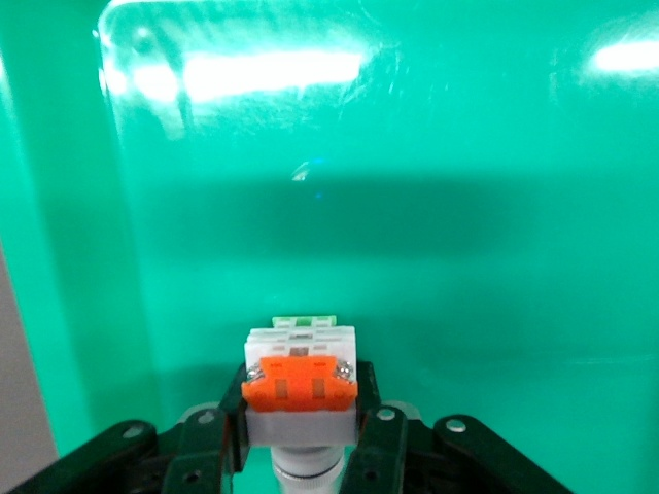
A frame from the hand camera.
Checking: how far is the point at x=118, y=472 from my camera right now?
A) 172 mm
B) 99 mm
B
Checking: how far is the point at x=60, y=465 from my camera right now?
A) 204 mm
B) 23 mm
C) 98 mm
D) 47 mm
C
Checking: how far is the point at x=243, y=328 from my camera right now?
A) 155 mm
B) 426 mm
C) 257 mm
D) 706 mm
A
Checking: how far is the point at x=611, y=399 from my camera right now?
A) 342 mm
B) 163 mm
B
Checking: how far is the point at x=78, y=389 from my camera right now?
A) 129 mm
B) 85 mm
A
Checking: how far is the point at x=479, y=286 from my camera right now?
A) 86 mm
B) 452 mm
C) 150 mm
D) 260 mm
C
